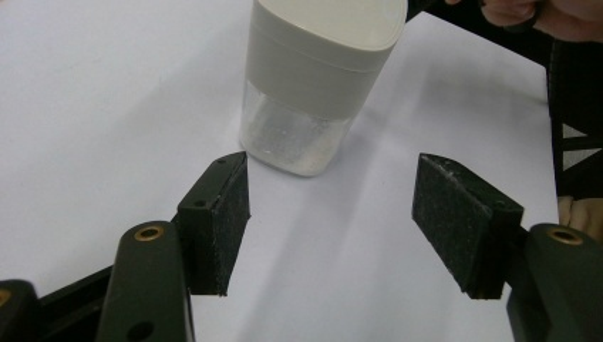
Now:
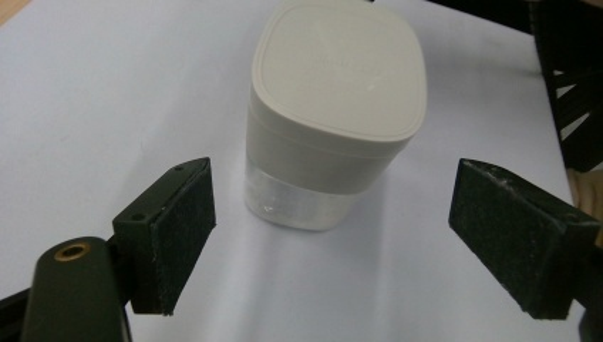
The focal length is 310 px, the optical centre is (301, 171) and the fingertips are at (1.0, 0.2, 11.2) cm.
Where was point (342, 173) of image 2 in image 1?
[328, 87]
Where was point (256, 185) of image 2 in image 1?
[251, 115]
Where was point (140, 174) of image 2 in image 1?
[153, 101]
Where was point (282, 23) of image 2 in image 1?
out of view
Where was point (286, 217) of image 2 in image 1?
[277, 155]
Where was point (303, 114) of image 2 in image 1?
[296, 17]
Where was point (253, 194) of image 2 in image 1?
[248, 128]
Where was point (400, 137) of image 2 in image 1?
[381, 47]
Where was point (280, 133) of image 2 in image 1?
[276, 38]
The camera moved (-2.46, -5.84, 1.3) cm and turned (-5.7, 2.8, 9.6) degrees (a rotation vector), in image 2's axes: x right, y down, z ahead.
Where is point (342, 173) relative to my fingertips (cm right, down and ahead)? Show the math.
Match in image 1: (328, 87)
Lens distortion: small
Corrected for the turn = (328, 87) rotated by (5.7, -2.8, -9.6) degrees = (296, 51)
Shift in y = 51 - 173 = -122 px
Pixels from centre = 51 - 171 = -120 px
Depth = (focal length · move down - pixels from centre · move ahead) / shift = (310 · (-5.84) - (-120) · 1.3) / (-122) = (-1810.4 - (-156)) / (-122) = -1654.4 / (-122) = 13.6 cm
Right of the camera = (x - centre x) · depth / focal length = (342 - 301) · 13.6 / 310 = 1.8 cm
Down from the camera = (y - centre y) · depth / focal length = (173 - 171) · 13.6 / 310 = 0.1 cm
Offset = (right, down, depth) - fingertips = (1.8, 0.1, 13.6) - (1.0, 0.2, 11.2) = (0.8, -0.1, 2.4) cm
Between the fingers? no
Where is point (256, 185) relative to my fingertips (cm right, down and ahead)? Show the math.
Match in image 1: (251, 115)
Lens distortion: small
Corrected for the turn = (251, 115) rotated by (5.7, -2.8, -9.6) degrees = (223, 93)
Shift in y = 93 - 185 = -92 px
Pixels from centre = 93 - 171 = -78 px
Depth = (focal length · move down - pixels from centre · move ahead) / shift = (310 · (-5.84) - (-78) · 1.3) / (-92) = (-1810.4 - (-101.4)) / (-92) = -1709 / (-92) = 18.6 cm
Right of the camera = (x - centre x) · depth / focal length = (256 - 301) · 18.6 / 310 = -2.7 cm
Down from the camera = (y - centre y) · depth / focal length = (185 - 171) · 18.6 / 310 = 0.8 cm
Offset = (right, down, depth) - fingertips = (-2.7, 0.8, 18.6) - (1.0, 0.2, 11.2) = (-3.7, 0.6, 7.4) cm
Between the fingers? no
